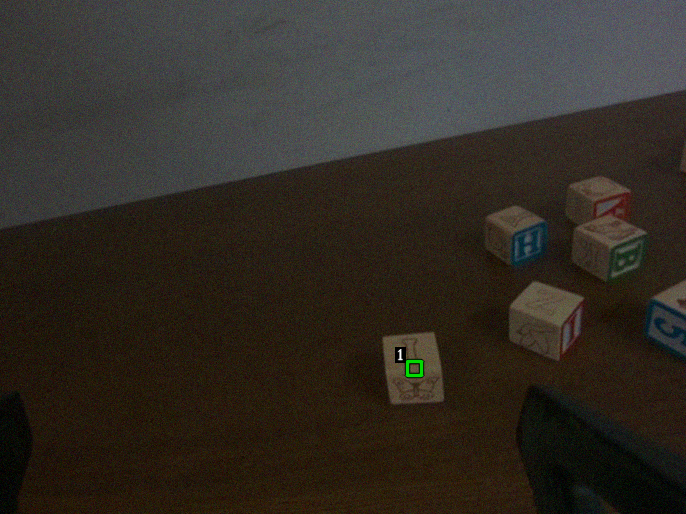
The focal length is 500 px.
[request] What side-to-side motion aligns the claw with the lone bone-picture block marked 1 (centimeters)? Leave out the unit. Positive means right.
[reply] 7.5
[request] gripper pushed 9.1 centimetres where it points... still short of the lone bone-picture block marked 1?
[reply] Yes
